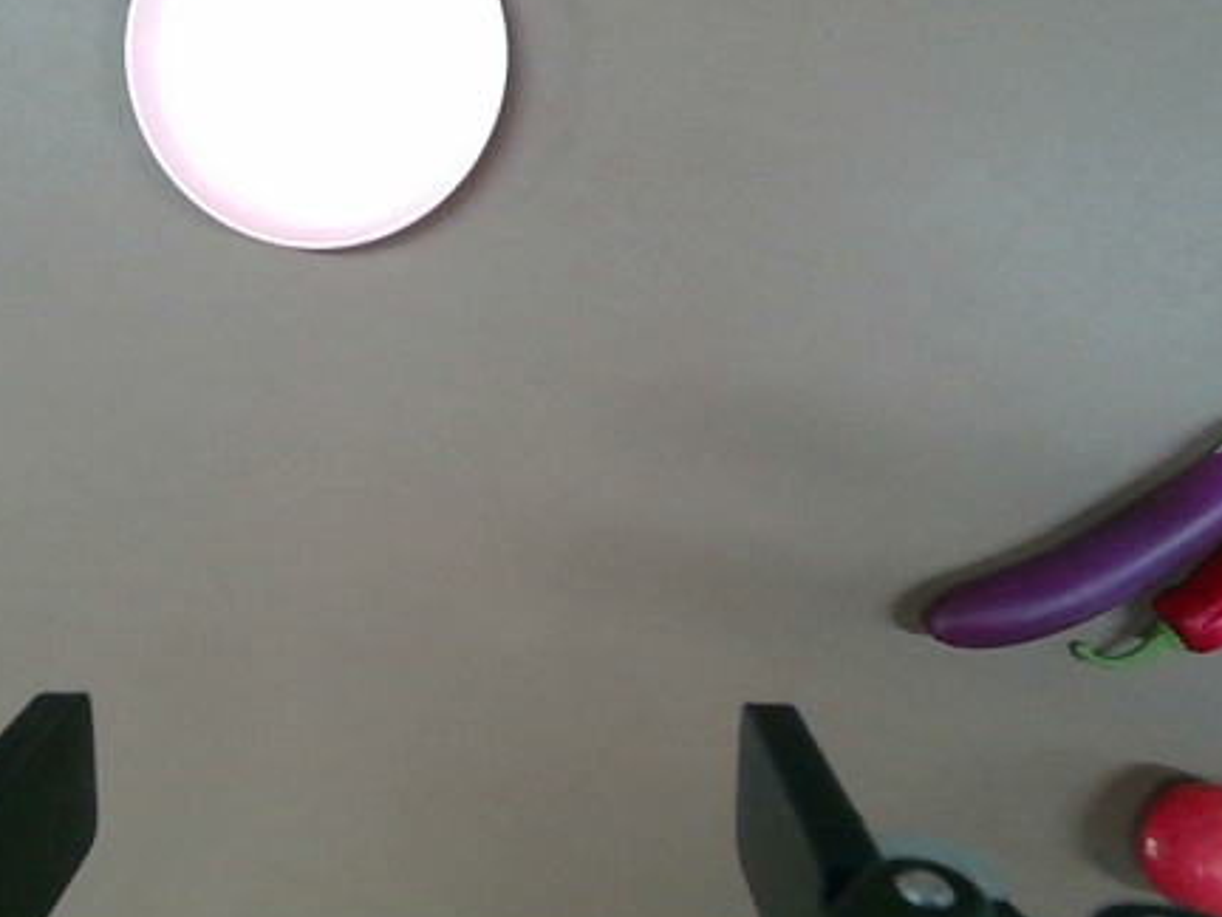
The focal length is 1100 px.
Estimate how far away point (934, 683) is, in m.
0.630
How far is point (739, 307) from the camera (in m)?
0.602
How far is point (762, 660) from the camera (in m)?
0.628
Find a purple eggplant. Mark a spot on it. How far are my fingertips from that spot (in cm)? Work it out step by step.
Where the fingertips would meet: at (418, 766), depth ≈ 16.4 cm
Purple eggplant: at (1172, 525), depth ≈ 58.3 cm
Ahead = object depth - fingertip depth = 58.3 - 16.4 = 41.9 cm
Right of the fingertips ≈ 37.8 cm
Down from the fingertips ≈ 3.1 cm
Distance = sqrt(ahead^2 + right^2 + down^2) = sqrt(41.9^2 + 37.8^2 + 3.1^2) = 56.5 cm
